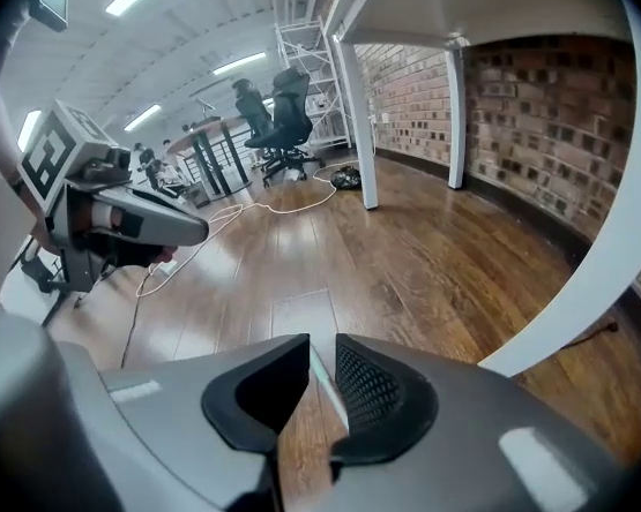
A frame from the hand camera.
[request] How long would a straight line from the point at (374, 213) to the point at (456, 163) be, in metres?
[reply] Roughly 0.510 meters
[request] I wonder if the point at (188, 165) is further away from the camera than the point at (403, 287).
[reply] Yes
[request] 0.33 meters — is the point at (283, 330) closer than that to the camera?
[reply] No
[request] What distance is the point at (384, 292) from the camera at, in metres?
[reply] Roughly 0.428 meters
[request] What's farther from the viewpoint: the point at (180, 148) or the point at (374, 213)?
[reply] The point at (180, 148)
